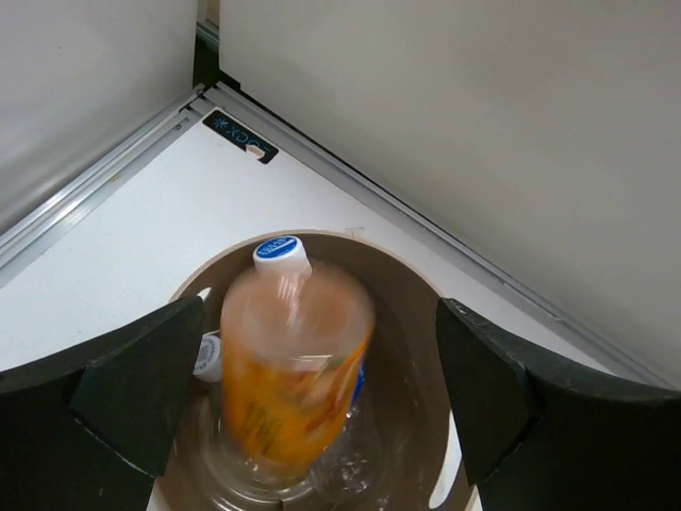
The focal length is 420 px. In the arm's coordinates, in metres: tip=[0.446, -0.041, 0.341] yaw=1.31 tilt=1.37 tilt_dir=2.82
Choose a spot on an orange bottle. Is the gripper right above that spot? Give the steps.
Orange bottle: at (296, 322)
Where the gripper would land: (275, 366)
Error right in the picture ≈ 0.010 m
Error up in the picture ≈ 0.026 m
Picture right, in the arm's axes = (cos(yaw), sin(yaw)) = (cos(1.31), sin(1.31)) = (0.258, 0.966)
Picture up, in the arm's axes = (-sin(yaw), cos(yaw)) = (-0.966, 0.258)
Move = error right × picture right + error up × picture up = 0.010 × (0.258, 0.966) + 0.026 × (-0.966, 0.258) = (-0.023, 0.016) m
New position = tip + move = (0.446, -0.041) + (-0.023, 0.016) = (0.423, -0.025) m
Length of the move = √((-0.023)² + 0.016²) = 0.028 m
Lined up (within 0.02 m)? 0.028 ≥ 0.02, so no
